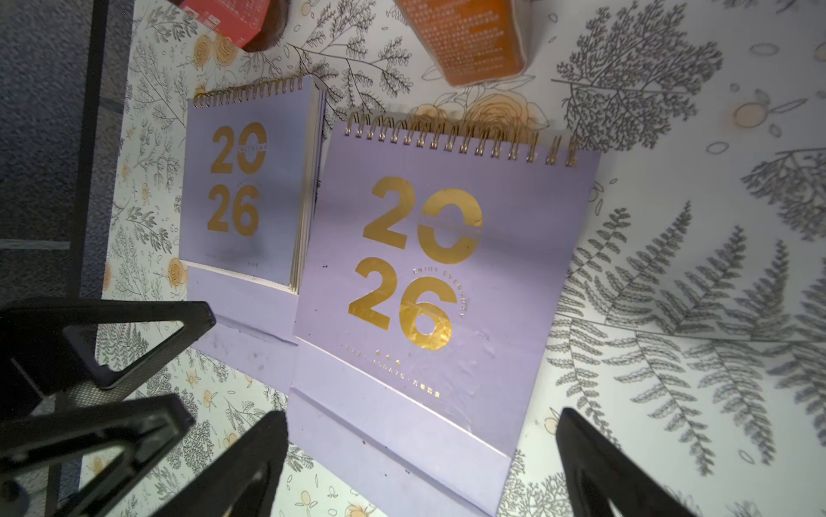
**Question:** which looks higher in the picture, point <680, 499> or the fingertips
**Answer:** the fingertips

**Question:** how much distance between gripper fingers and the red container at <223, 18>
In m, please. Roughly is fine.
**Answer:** 0.27

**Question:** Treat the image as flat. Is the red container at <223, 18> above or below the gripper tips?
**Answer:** above

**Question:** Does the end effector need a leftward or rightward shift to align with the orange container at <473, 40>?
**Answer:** right

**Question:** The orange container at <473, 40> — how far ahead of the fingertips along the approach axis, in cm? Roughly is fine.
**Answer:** 9

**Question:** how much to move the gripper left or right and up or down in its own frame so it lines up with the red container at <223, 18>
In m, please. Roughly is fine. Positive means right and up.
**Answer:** -0.14, 0.14

